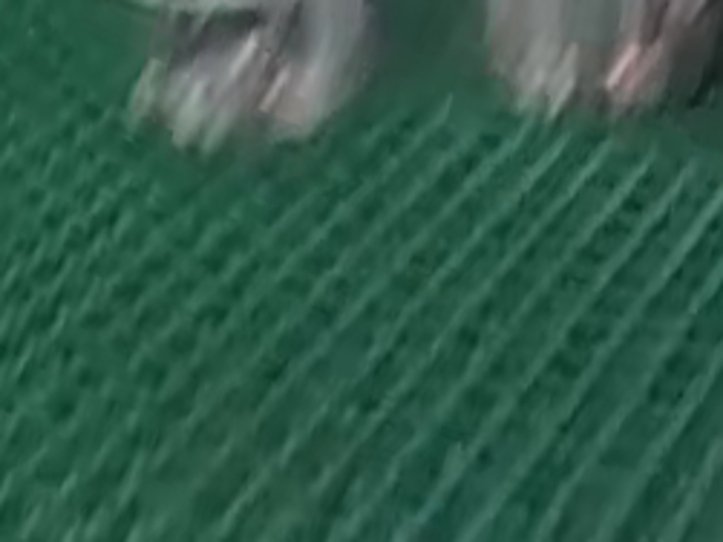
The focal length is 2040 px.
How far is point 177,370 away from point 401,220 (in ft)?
0.248

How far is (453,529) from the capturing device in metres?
0.368

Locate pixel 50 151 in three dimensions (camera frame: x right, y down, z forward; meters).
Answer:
(-0.075, -0.029, 0.489)

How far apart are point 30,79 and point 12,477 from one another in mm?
160

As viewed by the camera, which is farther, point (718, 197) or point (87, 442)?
point (718, 197)

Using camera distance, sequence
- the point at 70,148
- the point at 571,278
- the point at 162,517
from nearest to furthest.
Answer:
1. the point at 162,517
2. the point at 571,278
3. the point at 70,148

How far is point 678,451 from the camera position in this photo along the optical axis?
0.393 metres

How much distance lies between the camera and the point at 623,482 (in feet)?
1.259

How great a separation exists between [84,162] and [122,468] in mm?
119

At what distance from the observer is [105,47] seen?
1.671 ft

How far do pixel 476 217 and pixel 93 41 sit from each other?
0.116 meters

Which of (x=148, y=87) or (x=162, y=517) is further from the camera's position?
(x=148, y=87)

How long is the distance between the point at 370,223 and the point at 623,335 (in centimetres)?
6.8

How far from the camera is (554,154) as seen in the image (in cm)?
48.6

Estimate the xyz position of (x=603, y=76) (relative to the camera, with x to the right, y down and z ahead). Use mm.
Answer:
(59, -47, 502)

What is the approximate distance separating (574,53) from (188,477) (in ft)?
0.564

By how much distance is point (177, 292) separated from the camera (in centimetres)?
43.4

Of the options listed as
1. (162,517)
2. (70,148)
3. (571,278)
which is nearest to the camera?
(162,517)

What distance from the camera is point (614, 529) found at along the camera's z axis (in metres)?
0.372

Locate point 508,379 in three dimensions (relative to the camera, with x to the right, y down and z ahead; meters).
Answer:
(0.029, 0.022, 0.411)

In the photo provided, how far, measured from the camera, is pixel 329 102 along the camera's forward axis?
49.1cm

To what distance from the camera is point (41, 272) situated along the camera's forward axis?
441mm

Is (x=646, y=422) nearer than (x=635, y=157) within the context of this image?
Yes
